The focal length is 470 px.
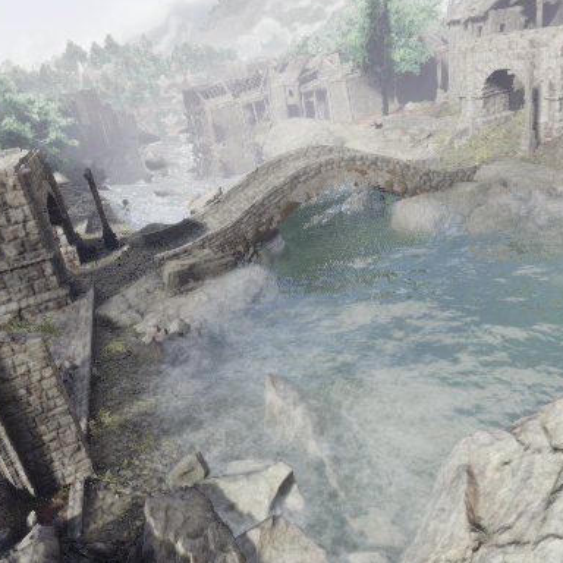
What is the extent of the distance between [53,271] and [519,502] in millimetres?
17654

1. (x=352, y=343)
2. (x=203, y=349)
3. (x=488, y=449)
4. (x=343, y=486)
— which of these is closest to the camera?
(x=488, y=449)

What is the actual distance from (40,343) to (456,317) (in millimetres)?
14637

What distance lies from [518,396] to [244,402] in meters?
8.09

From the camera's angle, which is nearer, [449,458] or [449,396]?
[449,458]

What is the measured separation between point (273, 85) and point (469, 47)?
1594 inches

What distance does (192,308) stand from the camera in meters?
19.7

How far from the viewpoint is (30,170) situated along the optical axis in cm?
1804

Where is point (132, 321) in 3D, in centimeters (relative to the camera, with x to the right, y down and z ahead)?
(-594, 151, 1868)

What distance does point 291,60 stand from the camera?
68610 mm

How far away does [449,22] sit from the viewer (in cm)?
4081

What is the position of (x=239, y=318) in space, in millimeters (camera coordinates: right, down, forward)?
(-1779, 1445, 19686)

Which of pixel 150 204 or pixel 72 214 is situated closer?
pixel 72 214

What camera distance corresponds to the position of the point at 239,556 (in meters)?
9.20

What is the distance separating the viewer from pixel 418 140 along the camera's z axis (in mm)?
36538

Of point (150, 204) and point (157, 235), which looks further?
point (150, 204)

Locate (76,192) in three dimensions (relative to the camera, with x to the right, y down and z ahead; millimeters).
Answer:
(-21808, -9560, 48233)

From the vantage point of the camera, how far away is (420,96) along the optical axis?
180 ft

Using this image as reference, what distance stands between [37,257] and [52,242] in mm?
968

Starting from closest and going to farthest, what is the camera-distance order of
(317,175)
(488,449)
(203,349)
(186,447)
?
(488,449)
(186,447)
(203,349)
(317,175)

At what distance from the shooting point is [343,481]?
39.5 feet

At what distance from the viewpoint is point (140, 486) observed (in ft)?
37.4

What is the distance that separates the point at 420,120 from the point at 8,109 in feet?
125
